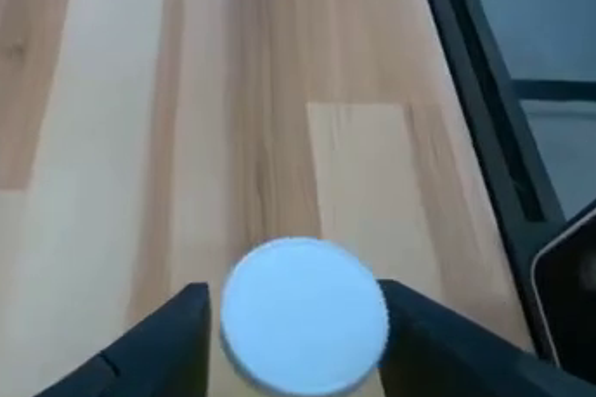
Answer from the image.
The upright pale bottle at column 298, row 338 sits 28 millimetres from the gripper's fingertips.
